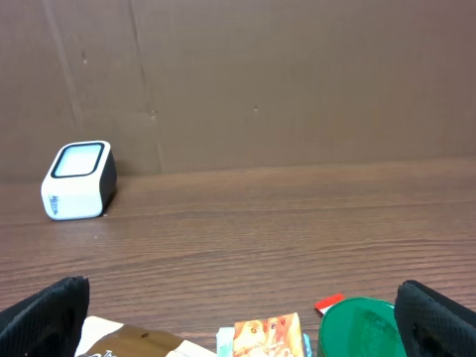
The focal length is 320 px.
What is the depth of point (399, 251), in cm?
38.0
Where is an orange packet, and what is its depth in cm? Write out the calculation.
Location: (269, 337)
Edge pixels: (234, 335), (301, 335)
Size in pixels = 301 - 234 = 67 px
Real size: about 4.9 cm
Depth = focal length * real size / size in pixels = 320 * 4.9 / 67 = 23.4 cm
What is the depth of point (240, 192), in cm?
54.2
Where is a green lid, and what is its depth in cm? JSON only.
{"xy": [359, 330], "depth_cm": 19.5}
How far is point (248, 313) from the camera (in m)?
0.313
